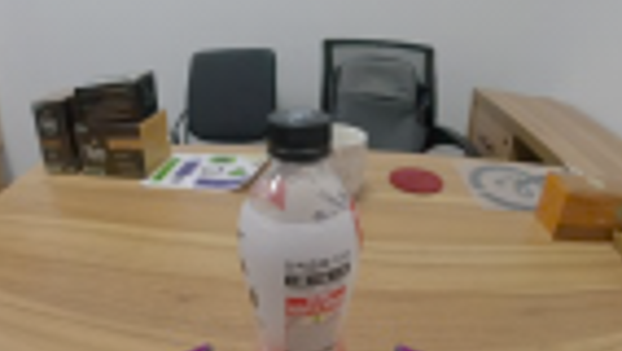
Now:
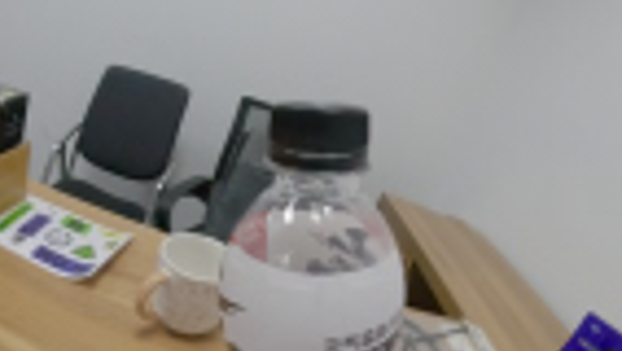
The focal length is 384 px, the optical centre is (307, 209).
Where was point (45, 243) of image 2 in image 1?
[203, 176]
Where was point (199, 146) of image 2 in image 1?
[297, 92]
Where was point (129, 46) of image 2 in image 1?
[203, 32]
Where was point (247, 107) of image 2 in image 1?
[330, 47]
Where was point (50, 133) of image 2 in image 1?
hidden
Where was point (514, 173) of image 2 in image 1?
[582, 41]
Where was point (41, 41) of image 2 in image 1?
[118, 57]
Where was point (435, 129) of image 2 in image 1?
[503, 20]
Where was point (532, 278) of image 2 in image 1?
out of view
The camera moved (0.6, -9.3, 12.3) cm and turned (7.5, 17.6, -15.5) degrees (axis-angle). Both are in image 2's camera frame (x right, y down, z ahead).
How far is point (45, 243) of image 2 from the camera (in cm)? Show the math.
In image 1: (203, 176)
Lens distortion: too large to triangulate
Estimated depth ≈ 41.4 cm
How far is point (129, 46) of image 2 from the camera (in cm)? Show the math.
In image 1: (203, 32)
Lens distortion: too large to triangulate
Estimated depth ≈ 142.0 cm
